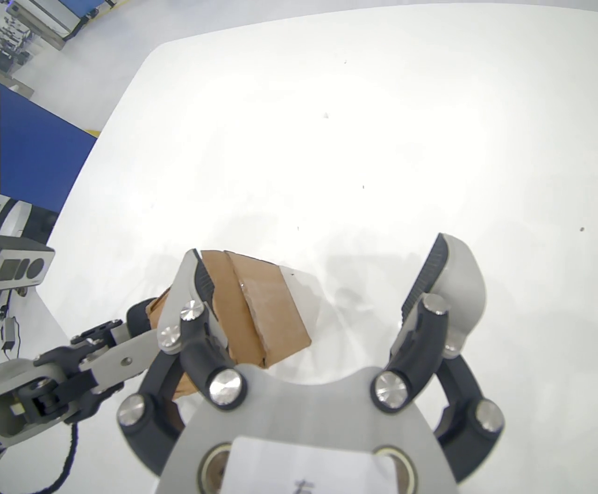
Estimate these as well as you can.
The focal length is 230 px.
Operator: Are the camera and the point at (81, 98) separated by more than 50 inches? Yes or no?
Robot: yes
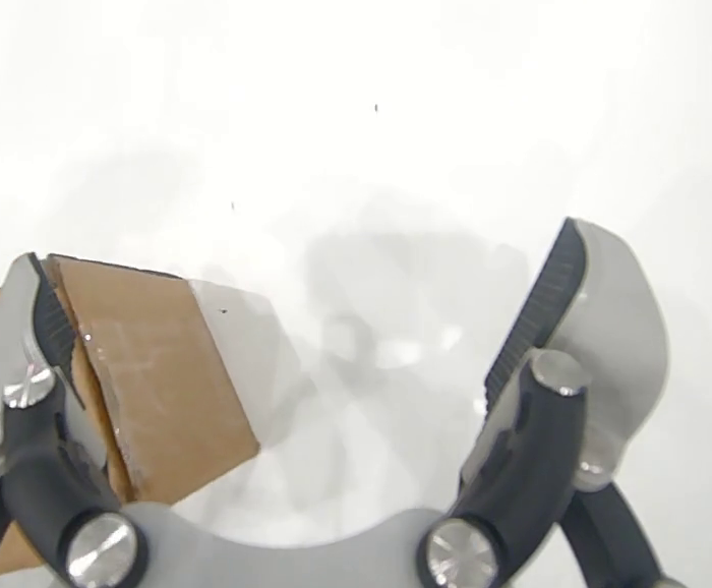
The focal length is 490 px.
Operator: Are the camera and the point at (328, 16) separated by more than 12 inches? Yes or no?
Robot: no
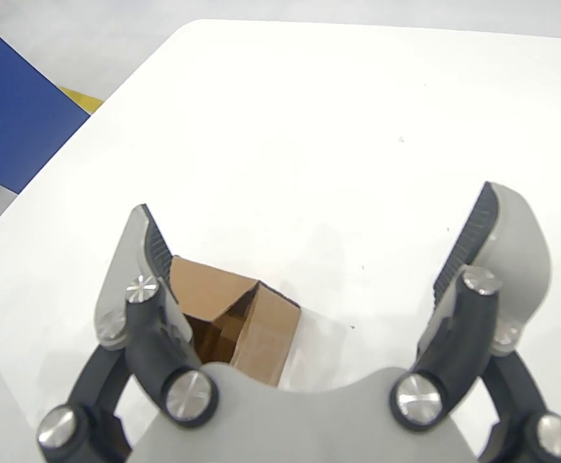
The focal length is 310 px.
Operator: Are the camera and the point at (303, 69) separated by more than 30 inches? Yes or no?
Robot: no
